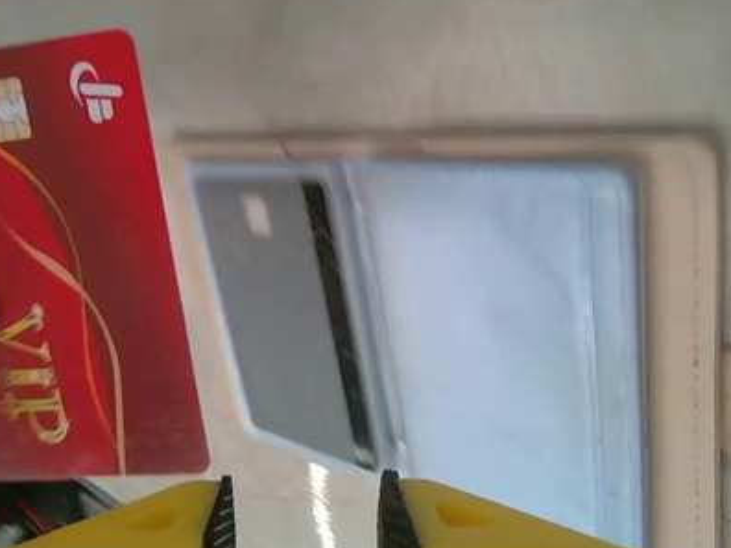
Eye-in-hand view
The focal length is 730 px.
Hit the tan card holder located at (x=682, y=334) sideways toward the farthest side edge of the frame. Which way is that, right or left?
left
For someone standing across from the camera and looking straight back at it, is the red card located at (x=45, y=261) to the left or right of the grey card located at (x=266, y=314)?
right
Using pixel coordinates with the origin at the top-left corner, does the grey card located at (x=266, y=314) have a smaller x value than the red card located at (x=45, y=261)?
no
